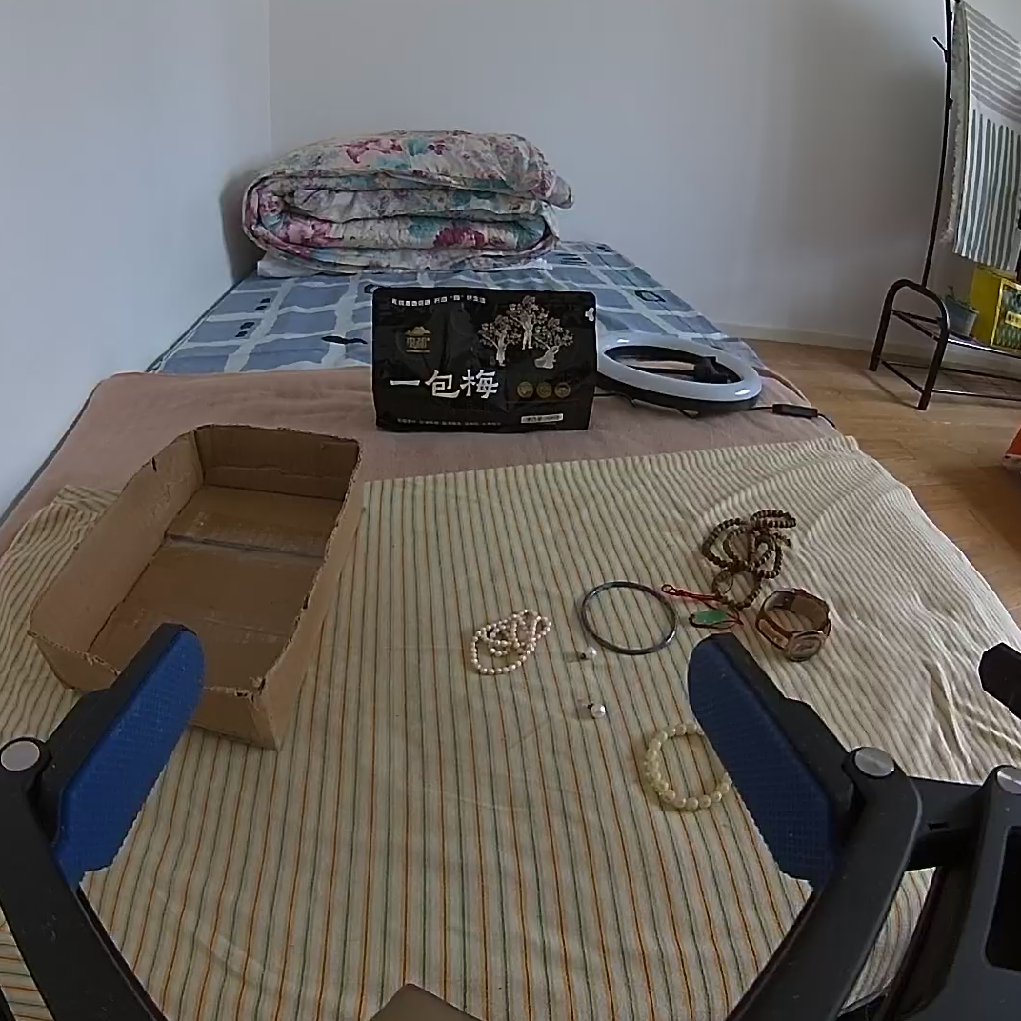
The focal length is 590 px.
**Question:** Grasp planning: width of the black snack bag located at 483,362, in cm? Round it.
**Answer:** About 15 cm

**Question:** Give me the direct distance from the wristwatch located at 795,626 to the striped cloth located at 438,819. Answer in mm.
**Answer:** About 298 mm

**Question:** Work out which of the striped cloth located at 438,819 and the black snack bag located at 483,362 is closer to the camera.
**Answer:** The striped cloth

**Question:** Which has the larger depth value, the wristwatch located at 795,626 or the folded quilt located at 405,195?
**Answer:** The folded quilt

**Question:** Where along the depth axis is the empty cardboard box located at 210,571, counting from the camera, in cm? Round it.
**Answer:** About 42 cm

